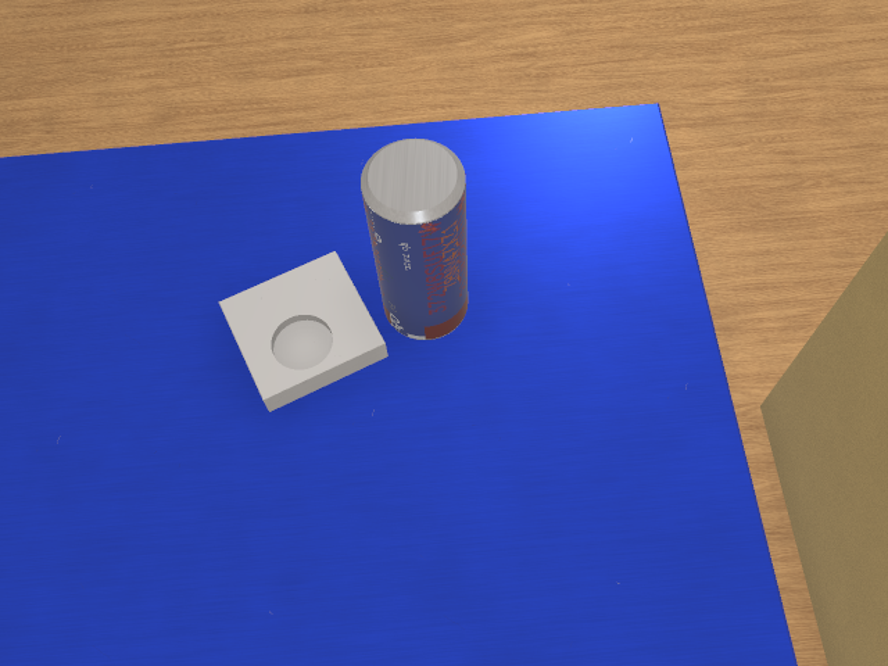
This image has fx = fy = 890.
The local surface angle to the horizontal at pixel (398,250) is 90 degrees.
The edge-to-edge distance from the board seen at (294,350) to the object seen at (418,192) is 1 centimeter.
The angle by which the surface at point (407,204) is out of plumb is 89 degrees.
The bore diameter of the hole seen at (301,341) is 4 centimeters.
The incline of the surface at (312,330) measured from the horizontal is 1 degree.
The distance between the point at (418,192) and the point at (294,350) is 15 centimeters.
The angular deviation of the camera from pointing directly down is 28 degrees.
